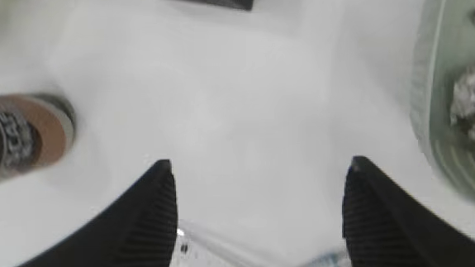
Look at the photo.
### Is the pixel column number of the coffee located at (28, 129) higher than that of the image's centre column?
no

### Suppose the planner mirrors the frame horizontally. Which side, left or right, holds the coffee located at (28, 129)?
right

